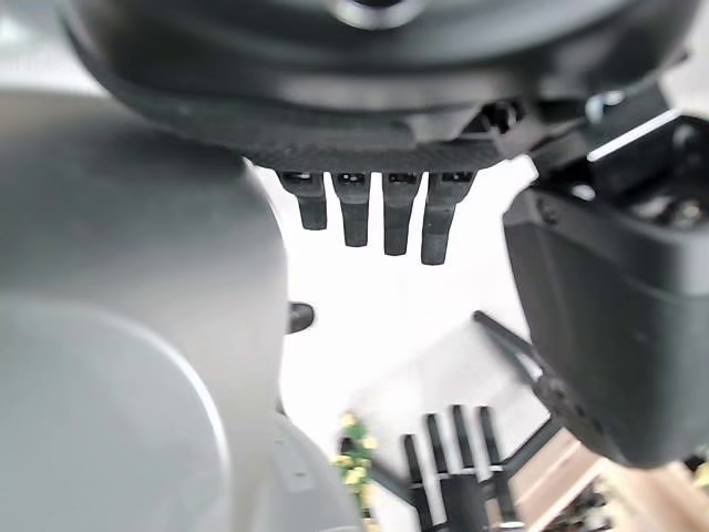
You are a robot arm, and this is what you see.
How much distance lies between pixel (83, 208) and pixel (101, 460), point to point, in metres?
0.05

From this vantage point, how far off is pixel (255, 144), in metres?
0.06

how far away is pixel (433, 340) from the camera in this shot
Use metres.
0.72

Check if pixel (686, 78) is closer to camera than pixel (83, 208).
No.

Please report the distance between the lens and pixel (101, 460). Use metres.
0.07

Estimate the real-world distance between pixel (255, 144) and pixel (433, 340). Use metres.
0.69

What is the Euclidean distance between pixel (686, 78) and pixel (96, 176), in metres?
1.11

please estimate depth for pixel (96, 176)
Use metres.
0.07

